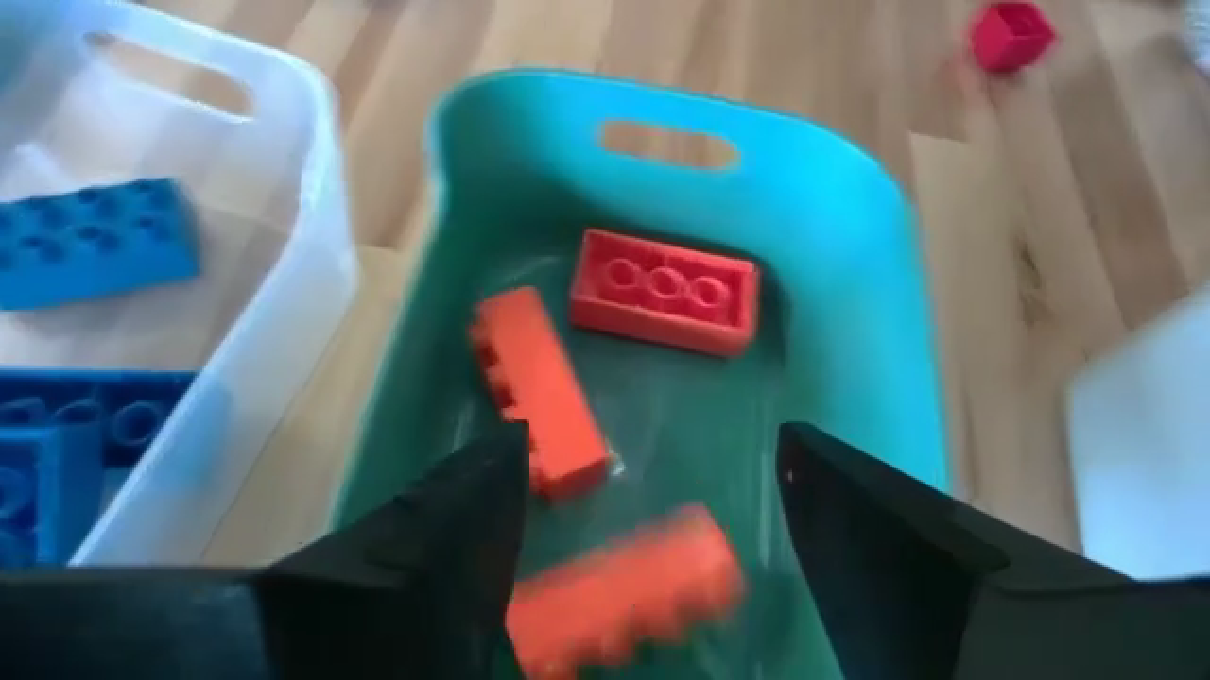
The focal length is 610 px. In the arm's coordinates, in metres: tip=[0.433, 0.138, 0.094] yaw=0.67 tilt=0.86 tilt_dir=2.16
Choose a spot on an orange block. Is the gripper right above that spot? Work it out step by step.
Orange block: at (515, 339)
Going straight down, the gripper lands at: (621, 541)
Error right in the image ≈ -0.033 m
Error up in the image ≈ 0.061 m
Image right, in the arm's axes = (cos(yaw), sin(yaw)) = (cos(0.67), sin(0.67)) = (0.784, 0.621)
Image up, in the arm's axes = (-sin(yaw), cos(yaw)) = (-0.621, 0.784)
Move = error right · image right + error up · image up = -0.033 · (0.784, 0.621) + 0.061 · (-0.621, 0.784) = (-0.064, 0.027) m
Goal = tip + move = (0.433, 0.138) + (-0.064, 0.027) = (0.369, 0.165) m
Length of the move = √((-0.064)² + 0.027²) = 0.069 m
Lined up (within 0.02 m)? 0.069 ≥ 0.02, so no
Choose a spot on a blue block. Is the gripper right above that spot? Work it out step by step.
Blue block: at (99, 242)
Going straight down, the gripper lands at: (621, 541)
Error right in the image ≈ -0.173 m
Error up in the image ≈ 0.091 m
Image right, in the arm's axes = (cos(yaw), sin(yaw)) = (cos(0.67), sin(0.67)) = (0.784, 0.621)
Image up, in the arm's axes = (-sin(yaw), cos(yaw)) = (-0.621, 0.784)
Move = error right · image right + error up · image up = -0.173 · (0.784, 0.621) + 0.091 · (-0.621, 0.784) = (-0.192, -0.036) m
Goal = tip + move = (0.433, 0.138) + (-0.192, -0.036) = (0.241, 0.102) m
Length of the move = √((-0.192)² + (-0.036)²) = 0.195 m
Lined up (within 0.02 m)? 0.195 ≥ 0.02, so no
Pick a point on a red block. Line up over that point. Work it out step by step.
Red block: at (662, 293)
Going straight down, the gripper lands at: (621, 541)
Error right in the image ≈ 0.018 m
Error up in the image ≈ 0.092 m
Image right, in the arm's axes = (cos(yaw), sin(yaw)) = (cos(0.67), sin(0.67)) = (0.784, 0.621)
Image up, in the arm's axes = (-sin(yaw), cos(yaw)) = (-0.621, 0.784)
Move = error right · image right + error up · image up = 0.018 · (0.784, 0.621) + 0.092 · (-0.621, 0.784) = (-0.043, 0.083) m
Goal = tip + move = (0.433, 0.138) + (-0.043, 0.083) = (0.390, 0.221) m
Length of the move = √((-0.043)² + 0.083²) = 0.093 m
Lined up already (within 0.02 m)? 0.093 ≥ 0.02, so no
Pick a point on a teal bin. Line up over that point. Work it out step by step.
Teal bin: at (804, 210)
Going straight down, the gripper lands at: (621, 541)
Error right in the image ≈ 0.062 m
Error up in the image ≈ 0.105 m
Image right, in the arm's axes = (cos(yaw), sin(yaw)) = (cos(0.67), sin(0.67)) = (0.784, 0.621)
Image up, in the arm's axes = (-sin(yaw), cos(yaw)) = (-0.621, 0.784)
Move = error right · image right + error up · image up = 0.062 · (0.784, 0.621) + 0.105 · (-0.621, 0.784) = (-0.017, 0.121) m
Goal = tip + move = (0.433, 0.138) + (-0.017, 0.121) = (0.416, 0.259) m
Length of the move = √((-0.017)² + 0.121²) = 0.122 m
Lined up already (within 0.02 m)? 0.122 ≥ 0.02, so no
